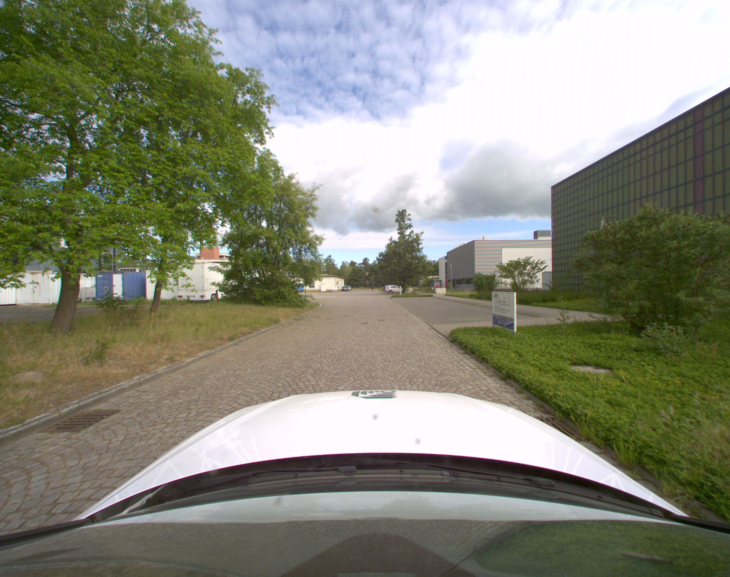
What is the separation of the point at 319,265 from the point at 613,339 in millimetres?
13931

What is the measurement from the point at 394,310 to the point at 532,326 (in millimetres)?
9792

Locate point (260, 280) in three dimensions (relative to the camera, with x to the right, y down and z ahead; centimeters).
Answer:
(-683, -41, 1706)

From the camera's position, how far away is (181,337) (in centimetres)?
685

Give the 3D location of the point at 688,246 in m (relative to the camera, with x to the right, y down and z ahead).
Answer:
(6.60, -0.83, 5.66)

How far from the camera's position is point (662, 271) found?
619 centimetres

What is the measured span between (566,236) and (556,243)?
4.72 ft

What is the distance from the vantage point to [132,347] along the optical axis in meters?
5.89

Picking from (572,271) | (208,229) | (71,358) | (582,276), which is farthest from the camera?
(208,229)

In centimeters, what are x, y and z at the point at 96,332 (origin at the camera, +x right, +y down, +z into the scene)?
(-701, 115, 699)

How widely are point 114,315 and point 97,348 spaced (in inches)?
203

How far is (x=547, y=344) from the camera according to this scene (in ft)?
19.8

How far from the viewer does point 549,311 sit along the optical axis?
13.0 meters

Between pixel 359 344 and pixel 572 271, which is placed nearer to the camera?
pixel 359 344

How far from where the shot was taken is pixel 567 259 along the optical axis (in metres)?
7.96

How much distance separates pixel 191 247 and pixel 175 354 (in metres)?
3.85

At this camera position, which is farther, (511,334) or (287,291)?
(287,291)

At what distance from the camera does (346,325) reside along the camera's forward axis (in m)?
11.1

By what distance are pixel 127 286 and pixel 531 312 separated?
3099cm

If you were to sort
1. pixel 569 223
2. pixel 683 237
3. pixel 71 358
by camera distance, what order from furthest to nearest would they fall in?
pixel 569 223 → pixel 683 237 → pixel 71 358

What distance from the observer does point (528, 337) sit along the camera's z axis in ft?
22.1

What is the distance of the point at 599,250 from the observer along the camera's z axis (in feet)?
24.3

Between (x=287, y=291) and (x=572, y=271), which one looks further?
(x=287, y=291)
